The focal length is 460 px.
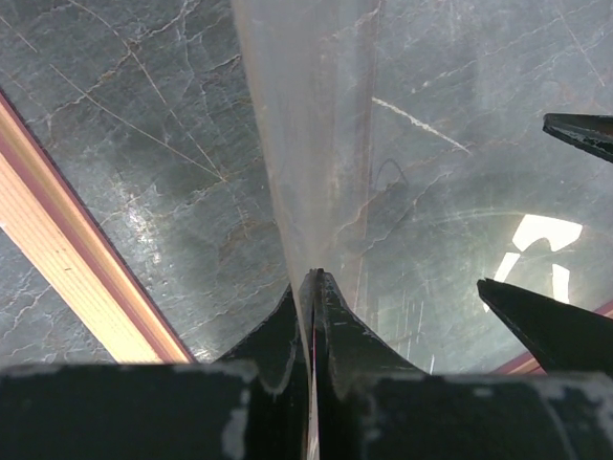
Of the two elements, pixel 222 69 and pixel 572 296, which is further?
pixel 572 296

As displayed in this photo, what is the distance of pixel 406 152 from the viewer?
0.221 m

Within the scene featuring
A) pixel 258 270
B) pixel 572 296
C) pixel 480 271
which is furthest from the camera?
pixel 572 296

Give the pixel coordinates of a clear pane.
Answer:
(319,129)

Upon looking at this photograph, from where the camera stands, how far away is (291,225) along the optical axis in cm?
22.5

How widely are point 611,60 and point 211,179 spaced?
0.222 m

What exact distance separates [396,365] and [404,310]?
0.203 m

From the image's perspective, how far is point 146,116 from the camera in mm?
174

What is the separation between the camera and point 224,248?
0.694ft

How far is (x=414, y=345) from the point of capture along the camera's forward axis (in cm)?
28.8

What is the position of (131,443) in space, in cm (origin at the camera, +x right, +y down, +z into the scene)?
(-1.2, 1.4, 3.1)

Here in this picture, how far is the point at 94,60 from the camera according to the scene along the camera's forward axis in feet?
0.526

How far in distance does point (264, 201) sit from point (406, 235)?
3.29 inches

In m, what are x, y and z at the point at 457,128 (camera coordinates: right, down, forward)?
(0.076, -0.051, 0.225)

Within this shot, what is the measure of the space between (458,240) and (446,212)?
23 mm

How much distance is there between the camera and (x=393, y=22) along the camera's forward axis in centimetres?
19.0

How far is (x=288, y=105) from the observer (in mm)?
196

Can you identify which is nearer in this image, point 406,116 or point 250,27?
point 250,27
